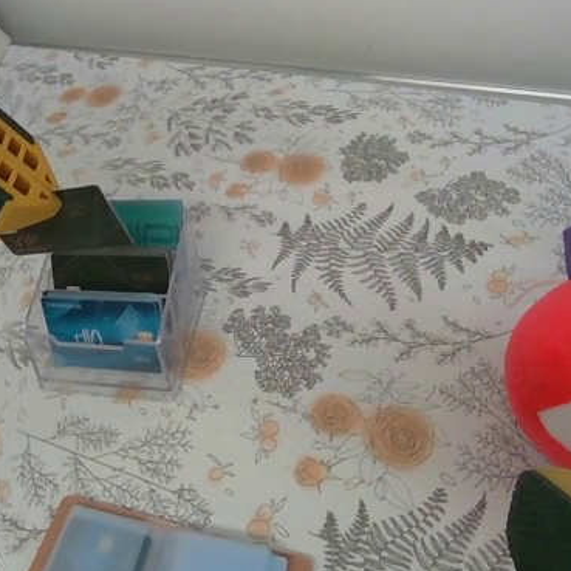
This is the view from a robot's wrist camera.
Tell me the along-axis distance from the gripper's tips to the thin dark credit card at column 87, row 225. Round it.
Answer: 11 inches
side-to-side offset of the thin dark credit card at column 87, row 225 from fingertips
Round it.
Answer: 4 inches to the left
